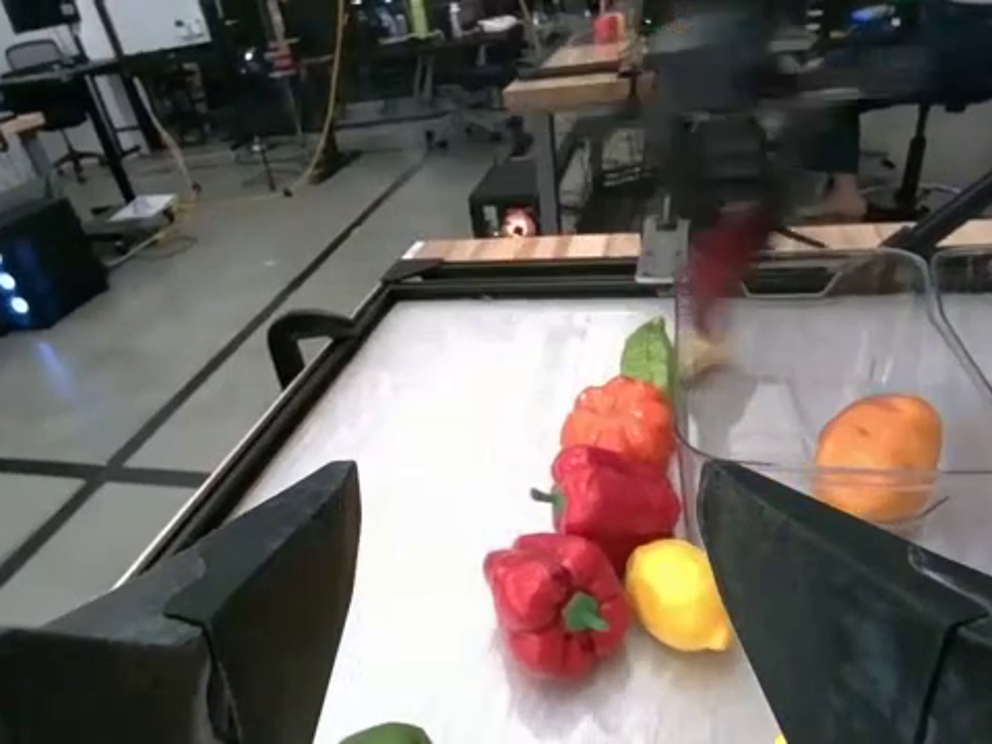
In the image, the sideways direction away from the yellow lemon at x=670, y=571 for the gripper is left.
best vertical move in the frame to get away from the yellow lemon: up
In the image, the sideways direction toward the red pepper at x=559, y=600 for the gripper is right.
